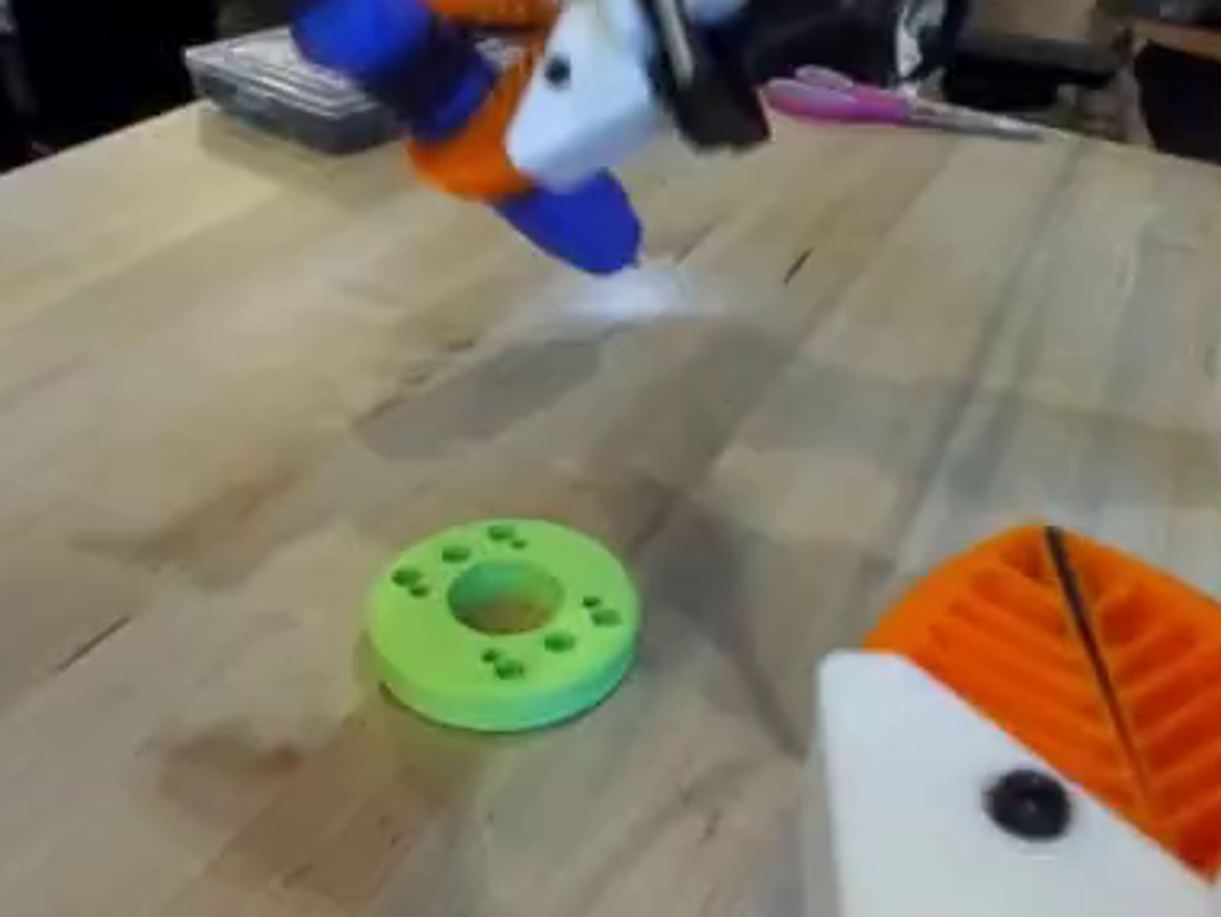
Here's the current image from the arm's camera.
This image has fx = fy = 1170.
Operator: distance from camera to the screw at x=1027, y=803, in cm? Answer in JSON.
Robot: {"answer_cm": 11.5}
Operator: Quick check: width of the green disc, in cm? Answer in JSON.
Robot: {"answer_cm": 8.6}
